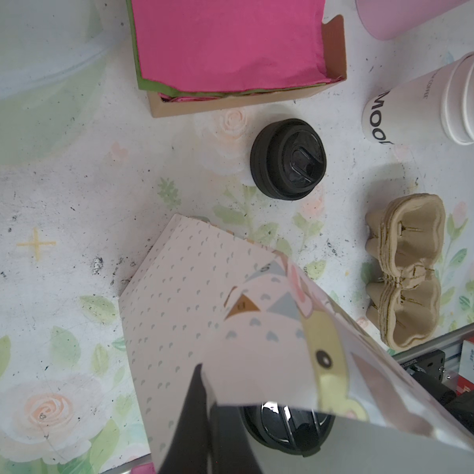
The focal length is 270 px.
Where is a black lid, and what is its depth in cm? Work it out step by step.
Location: (287, 162)
Edge pixels: (251, 169), (324, 151)
Span in pixels = √((324 - 251)² + (169 - 151)²) = 75 px
Actual span ≈ 9.0 cm
Depth = focal length · actual span / span in pixels = 270 · 9.0 / 75 = 32.4 cm
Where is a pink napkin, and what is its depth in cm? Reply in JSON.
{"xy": [232, 45], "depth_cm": 25.7}
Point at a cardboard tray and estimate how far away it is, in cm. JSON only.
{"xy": [334, 45], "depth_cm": 29.1}
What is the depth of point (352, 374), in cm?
8.9
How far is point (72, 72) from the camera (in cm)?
25.1
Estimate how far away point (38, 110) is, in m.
0.246
